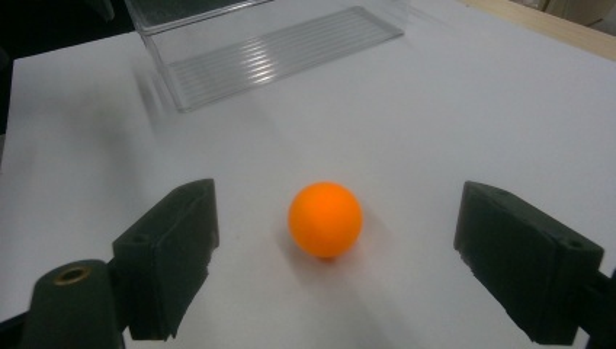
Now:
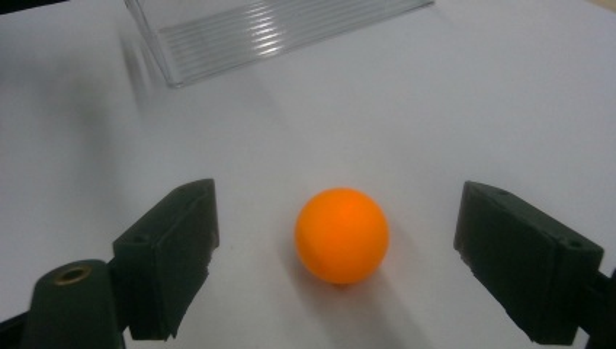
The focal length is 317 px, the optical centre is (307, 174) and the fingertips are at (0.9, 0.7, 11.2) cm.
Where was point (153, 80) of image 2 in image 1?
[165, 107]
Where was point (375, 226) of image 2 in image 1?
[352, 212]
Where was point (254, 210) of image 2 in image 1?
[253, 207]
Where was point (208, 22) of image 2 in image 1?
[211, 56]
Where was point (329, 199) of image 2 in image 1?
[314, 190]
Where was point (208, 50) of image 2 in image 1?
[212, 80]
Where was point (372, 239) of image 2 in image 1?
[350, 223]
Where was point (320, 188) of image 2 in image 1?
[308, 183]
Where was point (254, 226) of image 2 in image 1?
[254, 220]
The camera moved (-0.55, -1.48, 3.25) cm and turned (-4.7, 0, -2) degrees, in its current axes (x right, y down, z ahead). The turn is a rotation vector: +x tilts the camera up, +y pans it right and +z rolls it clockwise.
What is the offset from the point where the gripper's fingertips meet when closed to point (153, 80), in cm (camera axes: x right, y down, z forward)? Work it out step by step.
Match in image 1: (165, 107)
Lens distortion: small
Without the rotation = (165, 107) rotated by (4.7, 0, 2) degrees = (165, 74)
Shift in x = 165 - 153 = 12 px
Pixels from centre = 165 - 307 = -142 px
Depth = (focal length * move right - pixels from centre * move ahead) / shift = (317 * (-0.55) - (-142) * 3.25) / 12 = (-174.35 - (-461.5)) / 12 = 287.15 / 12 = 23.9 cm
Right of the camera = (x - centre x) * depth / focal length = (153 - 307) * 23.9 / 317 = -11.6 cm
Down from the camera = (y - centre y) * depth / focal length = (80 - 174) * 23.9 / 317 = -7.1 cm
From the fingertips = (right, down, depth) - fingertips = (-11.6, -7.1, 23.9) - (0.9, 0.7, 11.2) = (-12.5, -7.8, 12.7) cm
Between the fingers? no
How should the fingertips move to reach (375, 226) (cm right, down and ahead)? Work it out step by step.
Match in image 1: (352, 212)
Lens distortion: small
Without the rotation = (352, 212) rotated by (4.7, 0, 2) degrees = (351, 187)
Shift in y = 187 - 226 = -39 px
Pixels from centre = 187 - 174 = 13 px
Depth = (focal length * move down - pixels from centre * move ahead) / shift = (317 * (-1.48) - 13 * 3.25) / (-39) = (-469.16 - 42.25) / (-39) = -511.41 / (-39) = 13.1 cm
Right of the camera = (x - centre x) * depth / focal length = (375 - 307) * 13.1 / 317 = 2.8 cm
Down from the camera = (y - centre y) * depth / focal length = (226 - 174) * 13.1 / 317 = 2.1 cm
From the fingertips = (right, down, depth) - fingertips = (2.8, 2.1, 13.1) - (0.9, 0.7, 11.2) = (1.9, 1.4, 1.9) cm
Between the fingers? no
